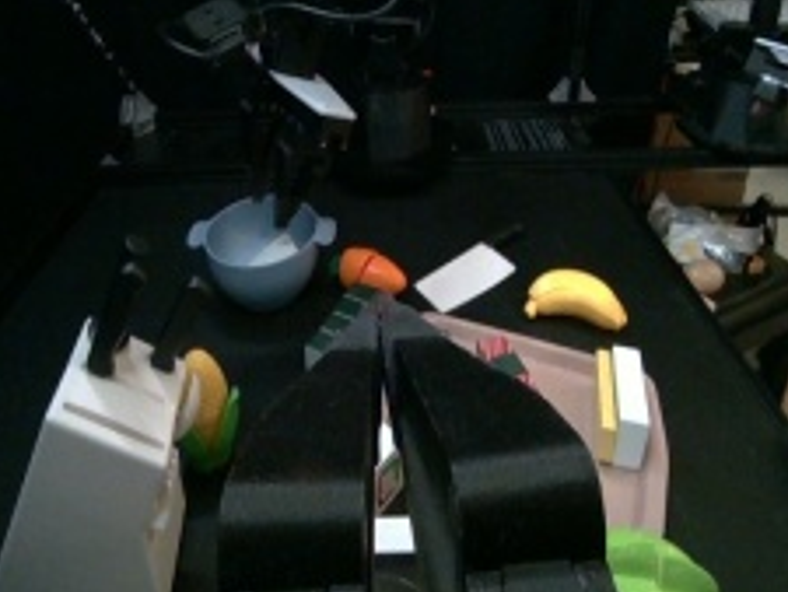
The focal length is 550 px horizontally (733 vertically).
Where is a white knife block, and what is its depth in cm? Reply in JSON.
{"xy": [89, 481], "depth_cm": 28.3}
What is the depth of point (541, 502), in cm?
7.1
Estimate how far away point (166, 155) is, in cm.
77.1
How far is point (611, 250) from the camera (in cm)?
58.2
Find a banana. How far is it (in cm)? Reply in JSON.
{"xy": [576, 299], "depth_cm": 49.4}
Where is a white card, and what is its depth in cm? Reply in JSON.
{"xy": [464, 278], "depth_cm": 55.2}
